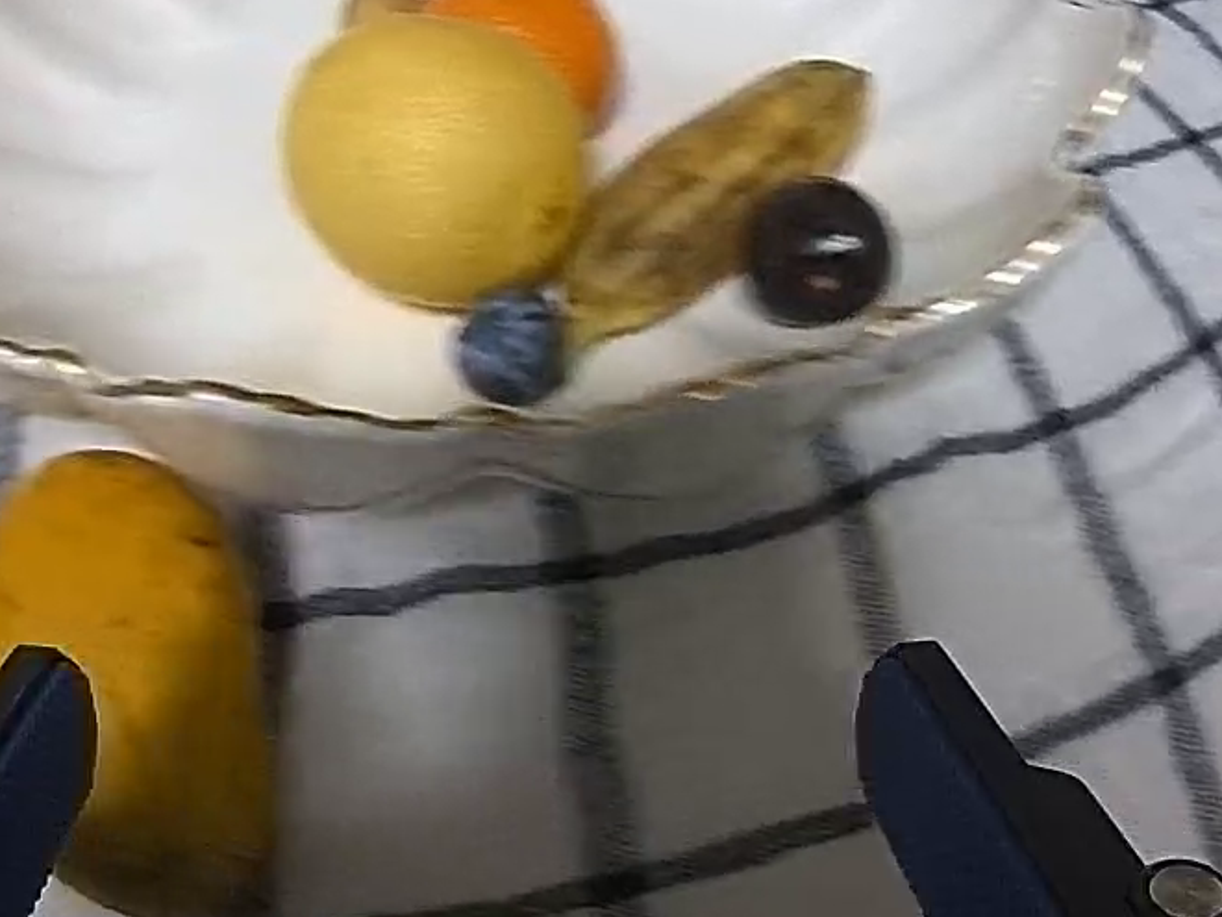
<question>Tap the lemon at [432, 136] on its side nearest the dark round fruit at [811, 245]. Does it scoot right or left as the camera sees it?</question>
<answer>left</answer>
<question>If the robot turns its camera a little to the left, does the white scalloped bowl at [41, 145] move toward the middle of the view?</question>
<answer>yes</answer>
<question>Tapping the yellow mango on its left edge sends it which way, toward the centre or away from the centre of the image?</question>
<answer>toward the centre</answer>
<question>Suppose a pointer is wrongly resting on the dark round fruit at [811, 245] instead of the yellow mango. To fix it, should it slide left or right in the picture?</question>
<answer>left</answer>
